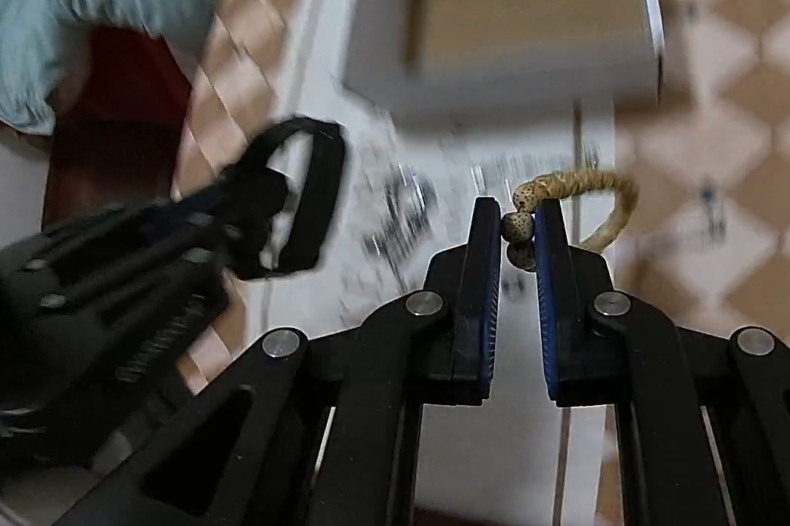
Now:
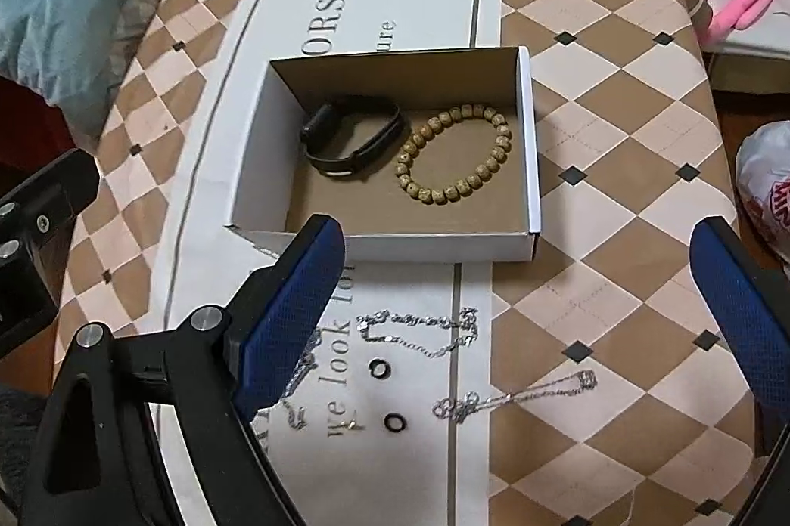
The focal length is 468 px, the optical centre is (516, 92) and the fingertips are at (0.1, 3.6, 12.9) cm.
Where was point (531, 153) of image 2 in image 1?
out of view
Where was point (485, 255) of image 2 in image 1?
[606, 87]
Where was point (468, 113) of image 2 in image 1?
out of view
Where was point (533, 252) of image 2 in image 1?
[657, 86]
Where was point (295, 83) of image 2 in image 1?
out of view
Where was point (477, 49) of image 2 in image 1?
out of view
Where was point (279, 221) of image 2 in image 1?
[392, 81]
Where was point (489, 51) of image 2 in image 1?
out of view
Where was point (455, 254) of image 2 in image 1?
[575, 89]
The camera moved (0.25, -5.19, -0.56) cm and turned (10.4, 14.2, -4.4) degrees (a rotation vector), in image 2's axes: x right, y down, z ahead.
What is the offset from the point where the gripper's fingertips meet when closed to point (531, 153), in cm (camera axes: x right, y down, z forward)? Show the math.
In image 1: out of view, so can't triangulate
Depth by eye ≈ 25.2 cm
Right of the camera = (x - centre x) × depth / focal length = (531 - 516) × 25.2 / 468 = 0.8 cm
Down from the camera = (y - centre y) × depth / focal length = (153 - 92) × 25.2 / 468 = 3.3 cm
Offset = (right, down, depth) - fingertips = (0.8, 3.3, 25.2) - (0.1, 3.6, 12.9) = (0.7, -0.3, 12.3) cm
Between the fingers? no
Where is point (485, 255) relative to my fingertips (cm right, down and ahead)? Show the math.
In image 1: (606, 87)
Lens distortion: too large to triangulate
Depth by eye ≈ 26.6 cm
Right of the camera ≈ -1.9 cm
Down from the camera ≈ 9.7 cm
Offset = (right, down, depth) - fingertips = (-1.9, 9.7, 26.6) - (0.1, 3.6, 12.9) = (-2.0, 6.1, 13.7) cm
Between the fingers? no
